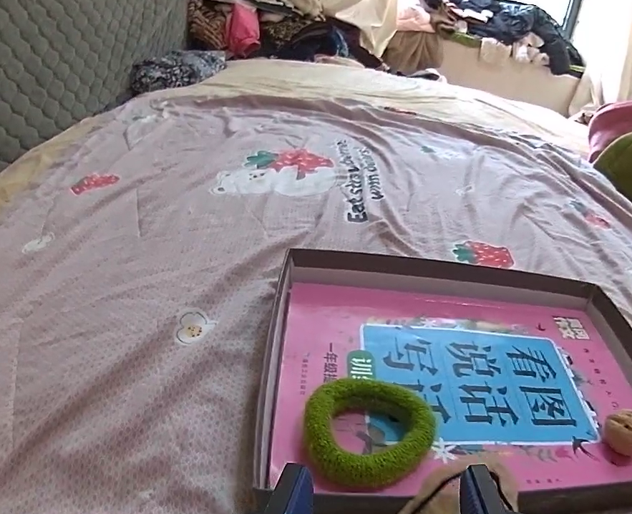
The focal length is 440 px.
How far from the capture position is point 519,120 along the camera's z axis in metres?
1.202

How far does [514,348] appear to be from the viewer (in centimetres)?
32.5

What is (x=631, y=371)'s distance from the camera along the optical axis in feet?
0.972

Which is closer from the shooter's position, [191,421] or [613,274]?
[191,421]

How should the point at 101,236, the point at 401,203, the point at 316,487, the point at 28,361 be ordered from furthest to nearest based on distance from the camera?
the point at 401,203 → the point at 101,236 → the point at 28,361 → the point at 316,487

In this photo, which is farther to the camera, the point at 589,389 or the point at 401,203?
the point at 401,203

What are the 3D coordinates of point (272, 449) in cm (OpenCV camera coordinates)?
(-2.7, 10.6, 23.2)

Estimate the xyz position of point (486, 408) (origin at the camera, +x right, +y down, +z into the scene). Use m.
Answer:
(0.113, 0.099, 0.267)

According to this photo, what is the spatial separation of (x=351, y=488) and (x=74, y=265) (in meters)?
0.325

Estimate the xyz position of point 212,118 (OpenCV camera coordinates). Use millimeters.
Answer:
(-193, -258, 770)

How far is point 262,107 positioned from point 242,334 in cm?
65.0

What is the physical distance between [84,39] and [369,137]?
2.527 ft

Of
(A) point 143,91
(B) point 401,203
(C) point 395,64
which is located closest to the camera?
(B) point 401,203

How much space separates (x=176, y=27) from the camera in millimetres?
1436

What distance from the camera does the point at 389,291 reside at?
38.0cm

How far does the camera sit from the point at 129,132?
2.276ft

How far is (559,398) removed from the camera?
0.279 metres

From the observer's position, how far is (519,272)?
37.9cm

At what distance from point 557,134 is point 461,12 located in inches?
73.76

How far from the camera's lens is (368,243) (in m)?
0.452

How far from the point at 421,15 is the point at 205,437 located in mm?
2755

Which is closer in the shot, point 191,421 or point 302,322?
point 191,421

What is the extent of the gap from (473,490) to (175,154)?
614mm
